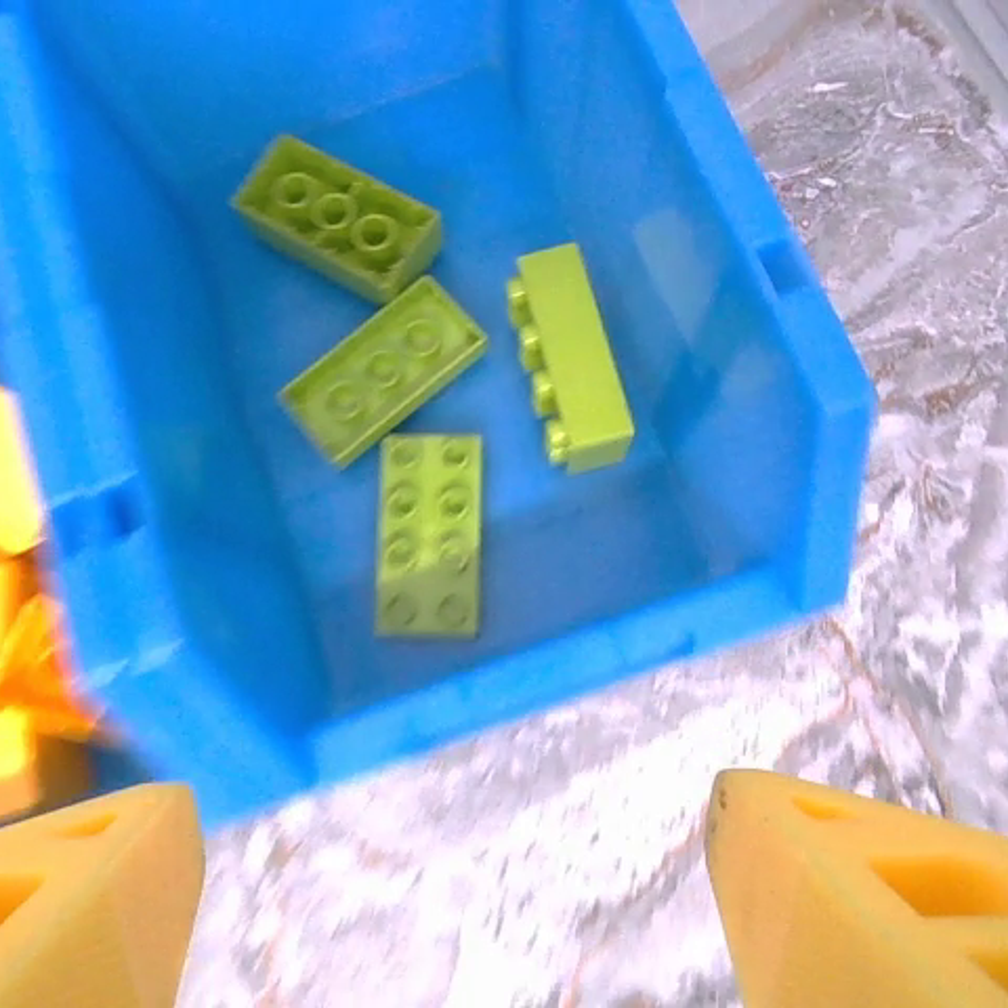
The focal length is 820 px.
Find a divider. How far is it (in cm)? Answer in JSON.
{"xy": [43, 379], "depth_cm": 17.1}
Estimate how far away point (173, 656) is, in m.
0.16
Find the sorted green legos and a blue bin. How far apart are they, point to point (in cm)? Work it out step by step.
Sorted green legos: at (383, 372), depth: about 27.1 cm
Blue bin: at (757, 358), depth: about 17.7 cm
Offset across the image: about 8.9 cm
Depth offset = 27.1 - 17.7 = 9.4 cm
Distance = sqrt(offset across the image^2 + depth offset^2) = sqrt(8.9^2 + 9.4^2) = 12.9 cm
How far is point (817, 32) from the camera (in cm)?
29.9
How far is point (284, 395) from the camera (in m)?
0.27
